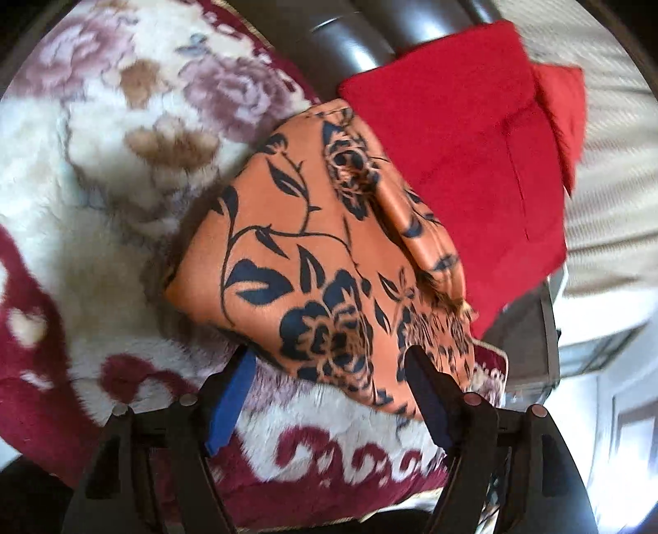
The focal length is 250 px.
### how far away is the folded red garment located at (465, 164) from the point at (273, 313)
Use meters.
0.519 m

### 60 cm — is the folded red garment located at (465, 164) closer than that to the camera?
Yes

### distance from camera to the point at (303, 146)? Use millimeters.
131 mm

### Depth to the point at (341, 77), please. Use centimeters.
29.1 cm

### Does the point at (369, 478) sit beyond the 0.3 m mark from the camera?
No

